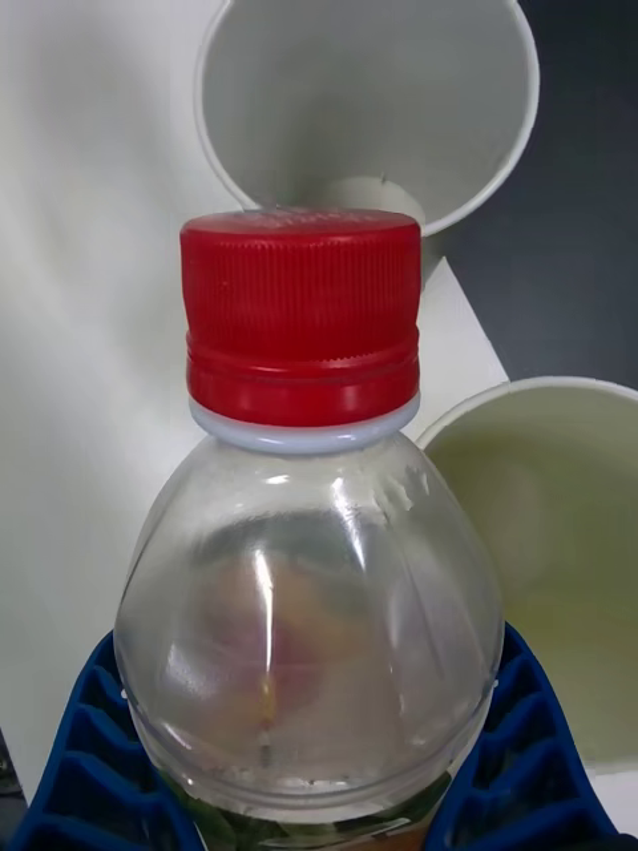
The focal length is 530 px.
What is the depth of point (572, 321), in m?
0.53
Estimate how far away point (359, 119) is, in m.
0.46
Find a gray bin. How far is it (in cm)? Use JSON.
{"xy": [512, 148], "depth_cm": 30.6}
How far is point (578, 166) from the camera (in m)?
0.55
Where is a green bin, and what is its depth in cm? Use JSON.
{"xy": [573, 532], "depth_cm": 47.5}
